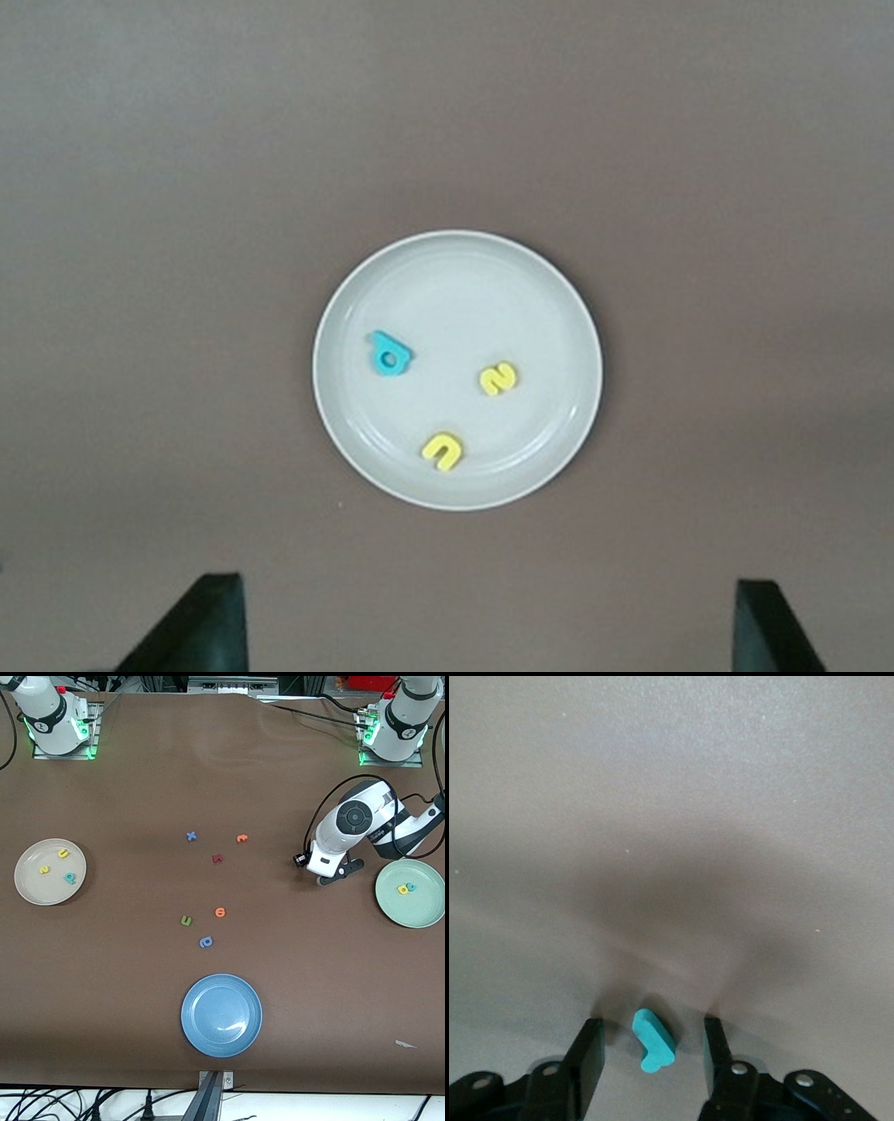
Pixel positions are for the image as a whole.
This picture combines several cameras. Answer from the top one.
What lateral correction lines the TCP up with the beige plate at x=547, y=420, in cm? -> 1.2 cm to the right
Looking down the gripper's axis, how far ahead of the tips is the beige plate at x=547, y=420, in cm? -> 42.0 cm
